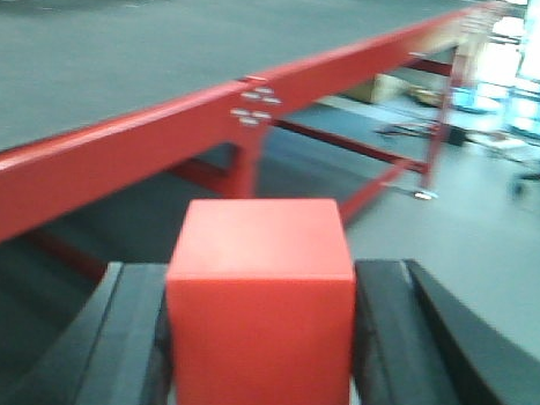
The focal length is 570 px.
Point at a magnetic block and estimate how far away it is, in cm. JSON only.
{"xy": [261, 279], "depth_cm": 9.9}
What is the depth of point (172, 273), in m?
0.099
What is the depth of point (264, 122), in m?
1.003
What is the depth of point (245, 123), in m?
0.963
